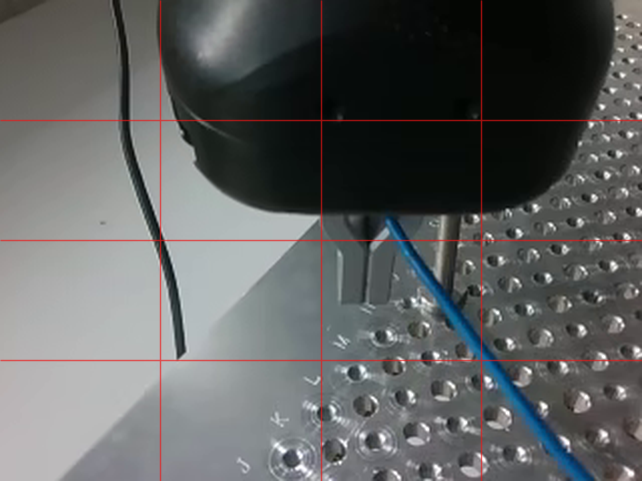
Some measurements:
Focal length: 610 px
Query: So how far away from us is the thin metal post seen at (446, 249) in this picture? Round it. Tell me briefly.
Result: About 22 centimeters.
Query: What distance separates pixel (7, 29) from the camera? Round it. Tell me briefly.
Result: I'd say 223 centimeters.
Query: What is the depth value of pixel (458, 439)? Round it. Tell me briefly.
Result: Maybe 20 centimeters.
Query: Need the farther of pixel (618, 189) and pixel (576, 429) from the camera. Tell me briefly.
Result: Pixel (618, 189), I'd say.
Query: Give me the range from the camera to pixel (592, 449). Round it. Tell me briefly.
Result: Pixel (592, 449) sits about 20 centimeters away.
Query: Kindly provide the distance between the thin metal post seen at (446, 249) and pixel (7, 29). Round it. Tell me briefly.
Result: That's roughly 245 centimeters.
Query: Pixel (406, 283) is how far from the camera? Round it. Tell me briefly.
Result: I'd estimate 26 centimeters.
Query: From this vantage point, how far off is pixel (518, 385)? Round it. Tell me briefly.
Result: I'd estimate 21 centimeters.
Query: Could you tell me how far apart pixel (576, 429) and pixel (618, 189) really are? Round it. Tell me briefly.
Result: My estimate is 14 centimeters.
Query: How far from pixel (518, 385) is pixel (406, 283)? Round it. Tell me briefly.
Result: The distance is about 6 centimeters.
